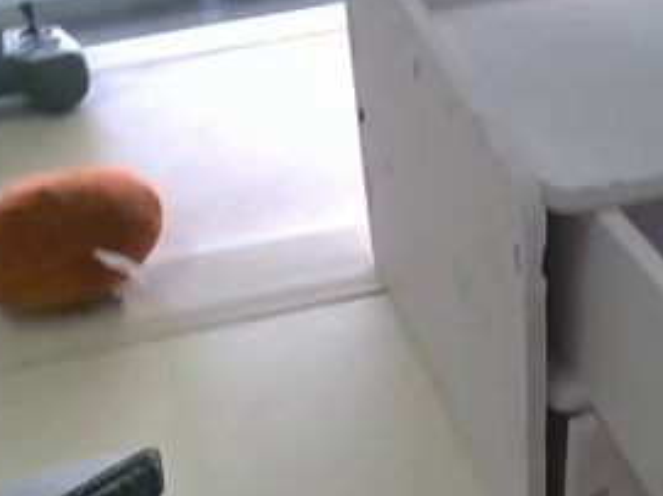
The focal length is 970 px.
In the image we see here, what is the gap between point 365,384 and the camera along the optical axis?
1.130ft

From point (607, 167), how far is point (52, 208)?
0.848ft

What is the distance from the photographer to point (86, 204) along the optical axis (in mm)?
401

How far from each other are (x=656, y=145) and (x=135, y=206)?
0.250 metres

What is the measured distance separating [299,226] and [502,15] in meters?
0.185

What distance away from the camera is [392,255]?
37.2 cm

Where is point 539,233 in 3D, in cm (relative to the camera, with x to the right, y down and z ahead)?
(4.5, -0.3, 20.6)

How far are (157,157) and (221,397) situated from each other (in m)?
0.227

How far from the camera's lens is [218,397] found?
0.351m

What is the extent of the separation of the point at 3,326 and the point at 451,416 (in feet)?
0.666

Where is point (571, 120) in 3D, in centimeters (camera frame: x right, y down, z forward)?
(5.5, -2.9, 22.4)

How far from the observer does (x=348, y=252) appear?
429 millimetres

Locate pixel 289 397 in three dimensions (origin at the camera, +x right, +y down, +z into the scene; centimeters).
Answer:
(-1.5, 5.4, 34.5)

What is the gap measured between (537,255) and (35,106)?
0.483 m

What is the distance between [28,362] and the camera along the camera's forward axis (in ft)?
1.272

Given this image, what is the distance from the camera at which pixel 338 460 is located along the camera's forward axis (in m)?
0.311

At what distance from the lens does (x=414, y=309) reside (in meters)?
0.346

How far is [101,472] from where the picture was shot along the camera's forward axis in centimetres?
8.9
